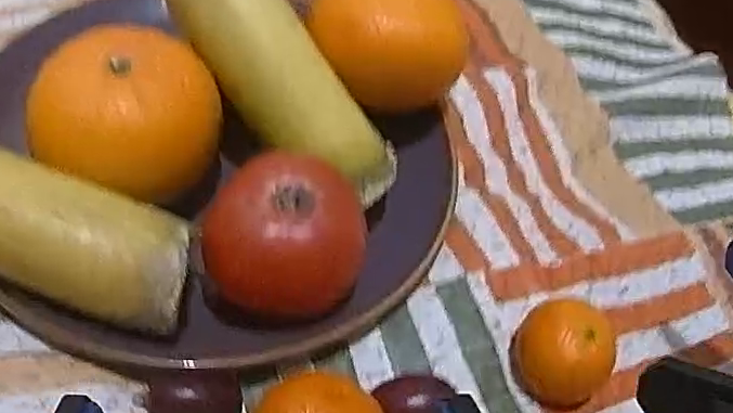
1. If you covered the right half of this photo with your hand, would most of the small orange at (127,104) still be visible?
Yes
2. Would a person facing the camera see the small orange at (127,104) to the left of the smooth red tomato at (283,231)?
No
